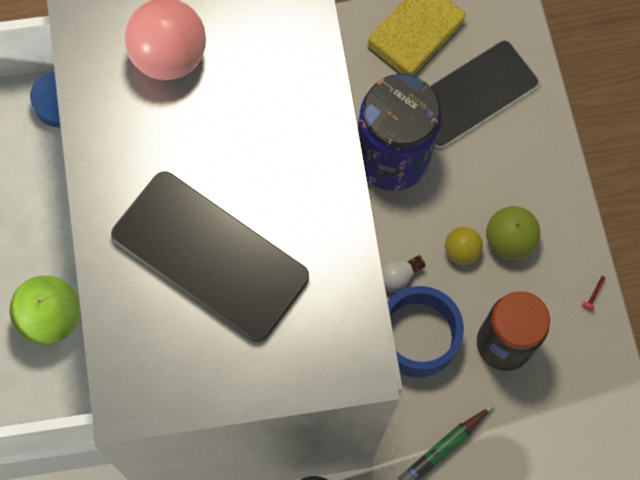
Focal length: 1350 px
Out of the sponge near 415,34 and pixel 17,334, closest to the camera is pixel 17,334.
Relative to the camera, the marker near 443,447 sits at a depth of 1.46 m.
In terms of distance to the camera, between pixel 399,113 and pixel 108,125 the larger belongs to pixel 399,113.
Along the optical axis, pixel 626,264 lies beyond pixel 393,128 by 0.91 m.
